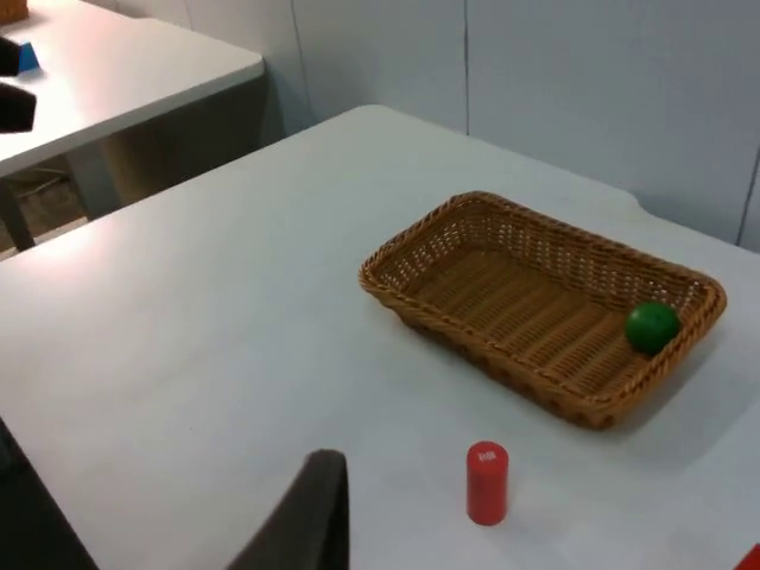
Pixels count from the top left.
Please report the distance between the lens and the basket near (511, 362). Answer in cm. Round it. Around 58 centimetres.
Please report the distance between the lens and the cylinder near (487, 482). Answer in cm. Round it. Around 50 centimetres.
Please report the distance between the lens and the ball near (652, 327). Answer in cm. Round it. Around 61 centimetres.
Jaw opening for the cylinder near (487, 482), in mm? I'd estimate 28 millimetres.
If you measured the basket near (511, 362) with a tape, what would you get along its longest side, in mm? It measures roughly 302 millimetres.
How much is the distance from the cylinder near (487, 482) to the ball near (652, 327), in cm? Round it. Close to 22 centimetres.
